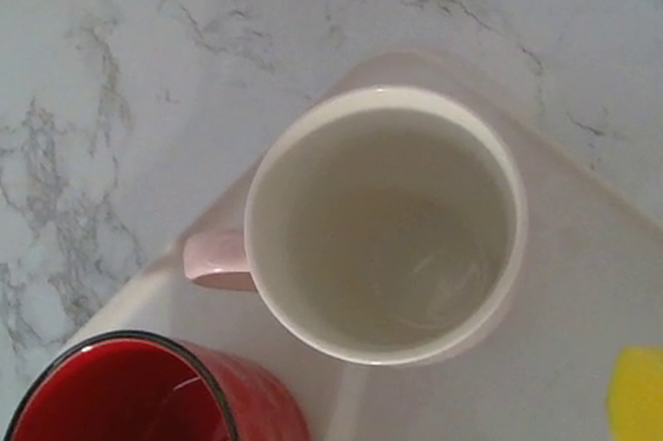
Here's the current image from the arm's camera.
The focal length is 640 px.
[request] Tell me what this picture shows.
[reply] Seen from above, a pink mug with a white interior and part of a red mug with a dark rim sit on a pale surface with rounded edges, with marble-patterned surface around it and a yellow object at the right edge.
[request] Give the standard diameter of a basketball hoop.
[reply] A standard basketball hoop is 18 inches (about 46 cm) in diameter.
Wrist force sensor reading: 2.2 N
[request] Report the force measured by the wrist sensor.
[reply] The wrist sensor measures a force of 2.2 N.
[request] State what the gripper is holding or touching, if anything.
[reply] Nothing visible
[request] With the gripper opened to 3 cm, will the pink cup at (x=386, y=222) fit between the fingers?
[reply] nope
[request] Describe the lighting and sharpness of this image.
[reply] Dim lighting, slightly soft focus
